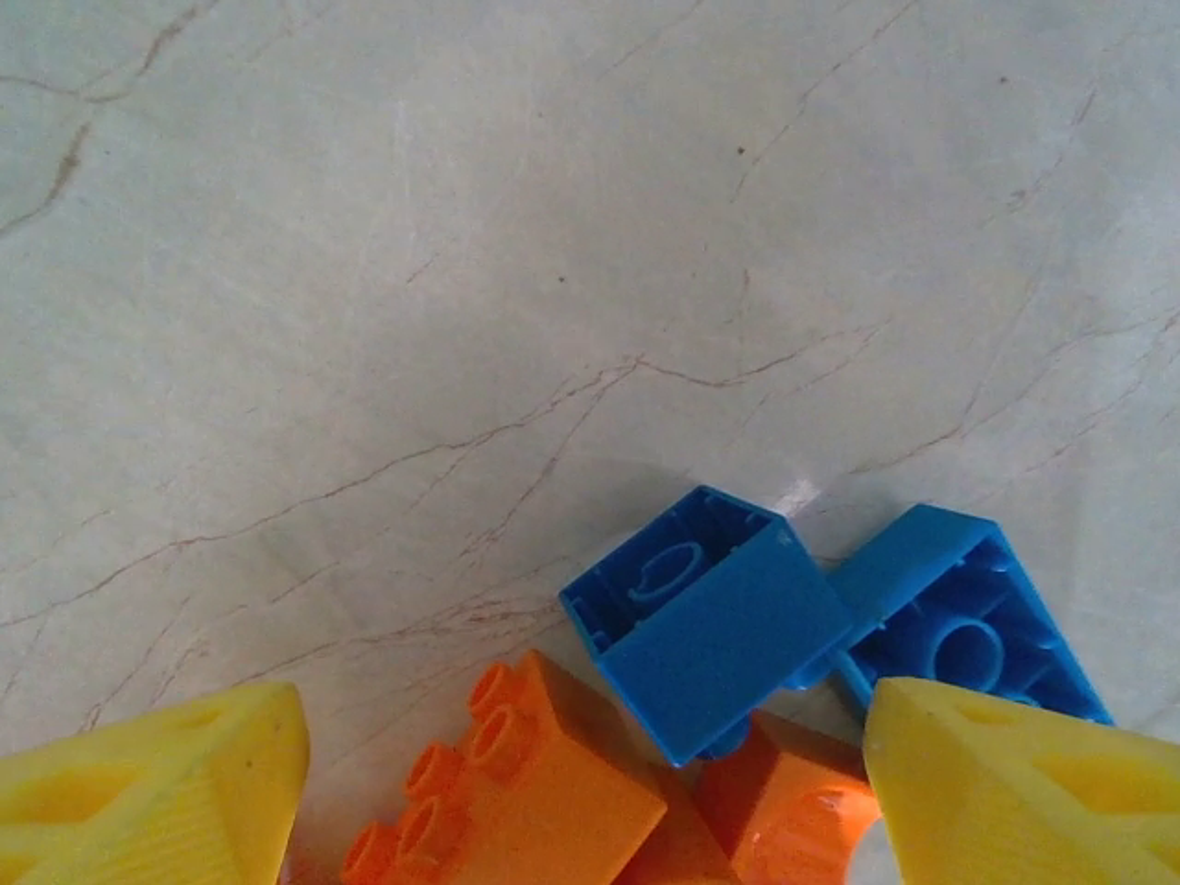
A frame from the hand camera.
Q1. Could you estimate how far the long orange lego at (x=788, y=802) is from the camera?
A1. 4 in

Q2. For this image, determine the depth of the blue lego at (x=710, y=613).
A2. 4 in

